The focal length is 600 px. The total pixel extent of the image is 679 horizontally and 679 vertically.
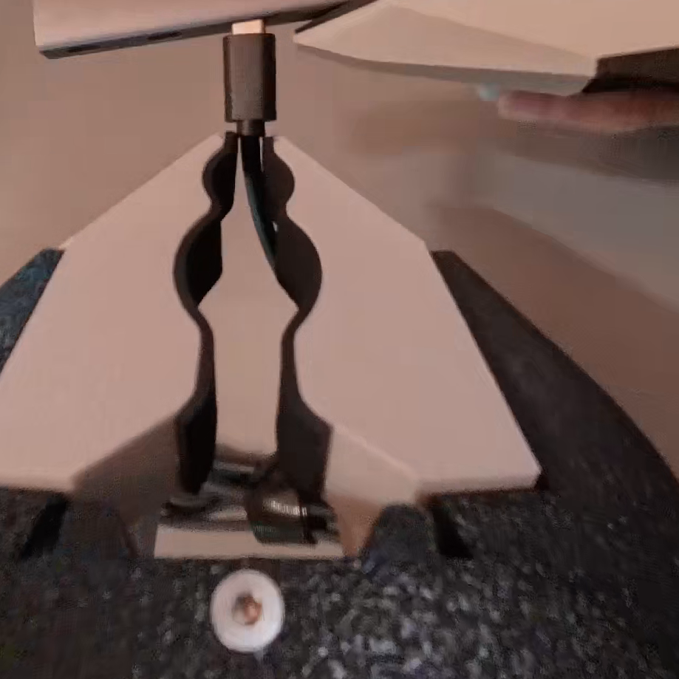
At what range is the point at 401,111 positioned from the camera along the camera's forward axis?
249mm

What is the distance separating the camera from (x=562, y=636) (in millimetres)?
59

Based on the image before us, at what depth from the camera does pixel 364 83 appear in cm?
25.2

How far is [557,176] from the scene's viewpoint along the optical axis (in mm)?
237

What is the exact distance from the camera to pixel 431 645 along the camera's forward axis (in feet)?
0.186

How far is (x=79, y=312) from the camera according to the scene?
0.081 m

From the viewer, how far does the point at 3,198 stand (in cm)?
29.4

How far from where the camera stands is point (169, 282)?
3.44 inches

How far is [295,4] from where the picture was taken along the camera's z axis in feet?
0.403
